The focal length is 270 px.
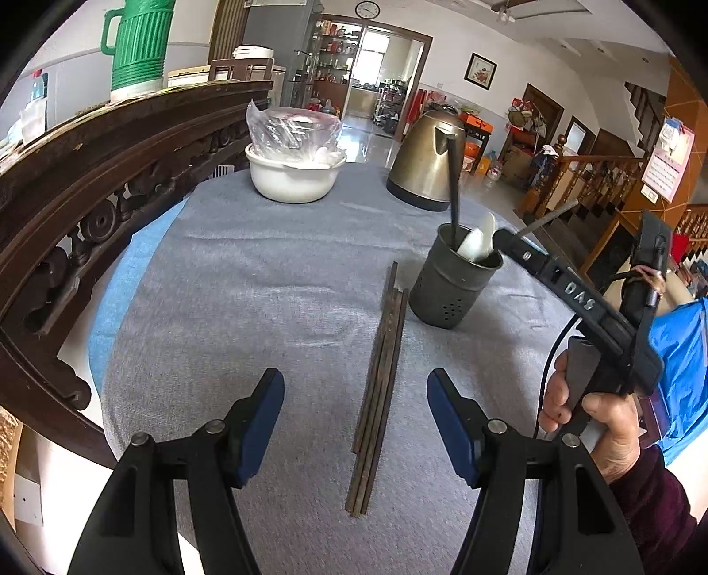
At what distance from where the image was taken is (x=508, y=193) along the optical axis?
136.62 inches

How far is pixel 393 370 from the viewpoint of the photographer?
0.847 ft

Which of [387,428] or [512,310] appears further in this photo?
[512,310]

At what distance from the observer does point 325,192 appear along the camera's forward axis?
1.519ft

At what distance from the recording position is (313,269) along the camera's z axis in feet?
1.098

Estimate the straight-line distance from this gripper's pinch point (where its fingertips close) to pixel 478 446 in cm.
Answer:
7.4

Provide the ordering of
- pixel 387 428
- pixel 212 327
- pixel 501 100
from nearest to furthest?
pixel 387 428 → pixel 212 327 → pixel 501 100

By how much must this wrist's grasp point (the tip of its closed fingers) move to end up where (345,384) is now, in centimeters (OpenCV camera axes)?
(-0.6, 3.9, 11.0)

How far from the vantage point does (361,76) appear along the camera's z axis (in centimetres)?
334.1

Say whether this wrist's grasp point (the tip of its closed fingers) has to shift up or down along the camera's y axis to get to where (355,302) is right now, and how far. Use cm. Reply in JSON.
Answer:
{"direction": "up", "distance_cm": 3.5}

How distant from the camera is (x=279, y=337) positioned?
0.258 metres

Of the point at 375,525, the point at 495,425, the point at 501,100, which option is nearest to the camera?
the point at 495,425

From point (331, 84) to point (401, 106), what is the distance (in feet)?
4.133

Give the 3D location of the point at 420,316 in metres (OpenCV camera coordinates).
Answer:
(0.079, 0.016, 0.312)

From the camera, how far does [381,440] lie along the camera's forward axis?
0.685 ft

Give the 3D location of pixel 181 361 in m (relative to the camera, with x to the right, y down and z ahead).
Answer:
(-0.159, 0.054, 0.211)

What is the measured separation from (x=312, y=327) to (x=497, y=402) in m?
0.217

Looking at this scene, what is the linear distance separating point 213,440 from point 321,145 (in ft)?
1.394

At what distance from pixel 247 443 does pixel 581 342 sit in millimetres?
226

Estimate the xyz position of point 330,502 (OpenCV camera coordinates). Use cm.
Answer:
(-1.7, 15.1, 16.5)

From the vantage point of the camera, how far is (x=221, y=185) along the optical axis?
17.43 inches

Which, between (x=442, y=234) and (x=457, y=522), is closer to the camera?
(x=457, y=522)

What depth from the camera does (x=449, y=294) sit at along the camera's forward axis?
27.7 cm

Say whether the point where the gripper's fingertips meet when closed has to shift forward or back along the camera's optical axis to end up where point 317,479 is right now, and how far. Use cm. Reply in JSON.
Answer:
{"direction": "forward", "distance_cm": 4.6}

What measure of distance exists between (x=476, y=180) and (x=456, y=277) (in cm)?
386.9

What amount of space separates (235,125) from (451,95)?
4385 millimetres
